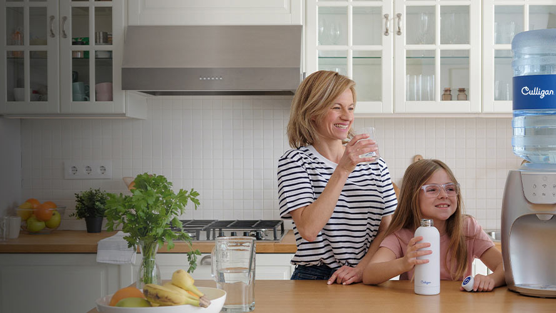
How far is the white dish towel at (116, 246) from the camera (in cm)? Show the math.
Opposite edges: (96, 252), (135, 252)
Real size ≈ 14.0 cm
Size in pixels = 135 - 96 = 39 px
Focal length ≈ 750 px
Distance = focal length * real size / size in pixels = 750 * 14.0 / 39 = 269.2 cm
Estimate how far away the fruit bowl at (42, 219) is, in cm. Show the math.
Opposite edges: (17, 214), (60, 214)
Real size ≈ 17.3 cm
Size in pixels = 60 - 17 = 43 px
Distance = focal length * real size / size in pixels = 750 * 17.3 / 43 = 301.7 cm
